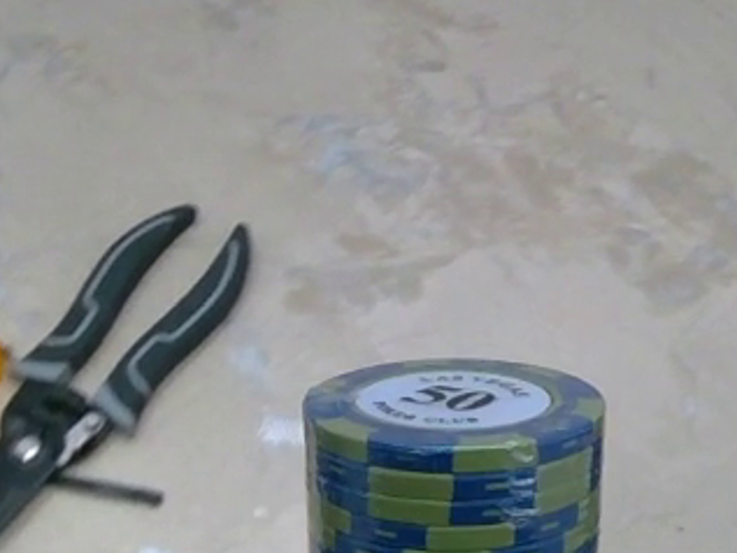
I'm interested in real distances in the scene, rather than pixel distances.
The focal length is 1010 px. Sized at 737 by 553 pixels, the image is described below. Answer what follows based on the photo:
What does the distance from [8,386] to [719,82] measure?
366 millimetres

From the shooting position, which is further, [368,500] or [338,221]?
[338,221]

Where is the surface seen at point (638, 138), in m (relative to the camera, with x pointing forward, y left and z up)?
(0.486, -0.132, 0.067)

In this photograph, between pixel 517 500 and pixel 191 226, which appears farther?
pixel 191 226

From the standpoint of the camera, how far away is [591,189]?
0.467 m

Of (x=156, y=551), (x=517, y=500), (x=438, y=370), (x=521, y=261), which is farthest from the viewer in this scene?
(x=521, y=261)

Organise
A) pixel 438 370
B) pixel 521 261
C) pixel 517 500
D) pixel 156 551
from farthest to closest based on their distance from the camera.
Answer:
pixel 521 261 > pixel 156 551 > pixel 438 370 > pixel 517 500

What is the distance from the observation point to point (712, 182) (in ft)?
1.537

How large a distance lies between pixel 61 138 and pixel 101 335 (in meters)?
0.120

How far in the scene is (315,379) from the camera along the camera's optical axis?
0.406m

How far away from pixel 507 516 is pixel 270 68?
16.82 inches

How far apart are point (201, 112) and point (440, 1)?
14.6cm

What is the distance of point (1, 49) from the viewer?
1.732 feet

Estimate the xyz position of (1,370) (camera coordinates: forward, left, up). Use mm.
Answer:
(404, 141, -37)

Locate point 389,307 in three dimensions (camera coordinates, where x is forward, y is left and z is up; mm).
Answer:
(427, -10, -14)

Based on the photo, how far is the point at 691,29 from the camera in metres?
0.535

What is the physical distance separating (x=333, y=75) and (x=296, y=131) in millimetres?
42

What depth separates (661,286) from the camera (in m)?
0.431

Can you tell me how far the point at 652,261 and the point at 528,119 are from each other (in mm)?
100

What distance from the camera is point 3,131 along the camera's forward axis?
0.493 m

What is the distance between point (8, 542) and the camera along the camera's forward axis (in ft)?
1.207

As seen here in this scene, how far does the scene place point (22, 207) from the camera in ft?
1.523
